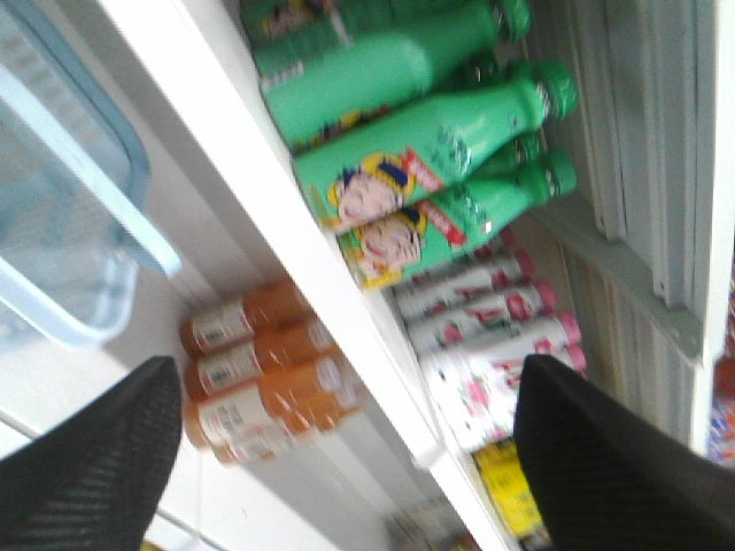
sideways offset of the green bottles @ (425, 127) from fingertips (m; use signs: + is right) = 0.056
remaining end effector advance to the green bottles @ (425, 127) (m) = 0.298
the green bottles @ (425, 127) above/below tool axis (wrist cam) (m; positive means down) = -0.008
